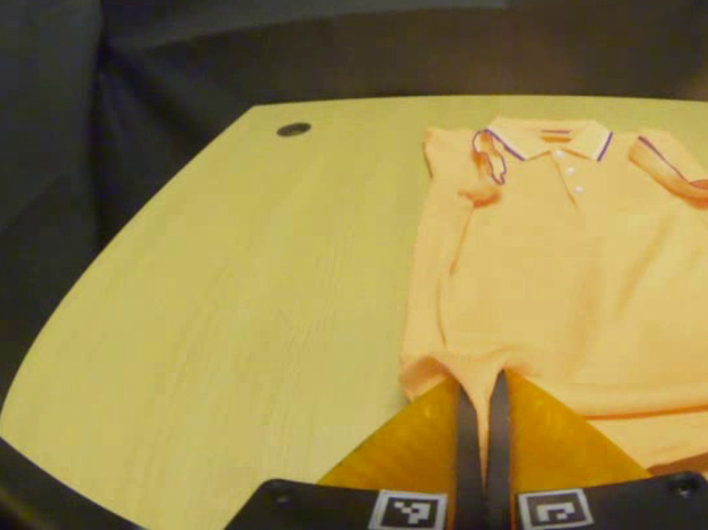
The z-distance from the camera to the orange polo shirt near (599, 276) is 29.8 centimetres.
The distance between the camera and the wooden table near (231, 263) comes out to 40.2 centimetres.
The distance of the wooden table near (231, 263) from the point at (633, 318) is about 35.5 centimetres.
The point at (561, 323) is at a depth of 27.6 centimetres.
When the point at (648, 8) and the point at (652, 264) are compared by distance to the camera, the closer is the point at (652, 264).
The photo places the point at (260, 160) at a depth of 57.6 centimetres.
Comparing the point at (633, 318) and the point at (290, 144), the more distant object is the point at (290, 144).
